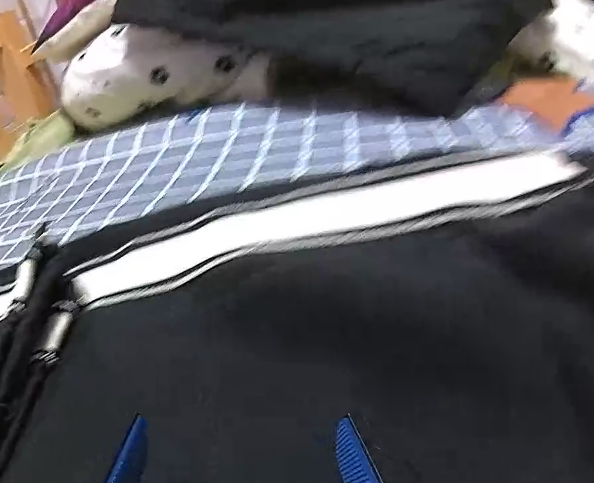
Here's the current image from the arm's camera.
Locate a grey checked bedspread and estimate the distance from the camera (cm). (233, 143), 42 centimetres
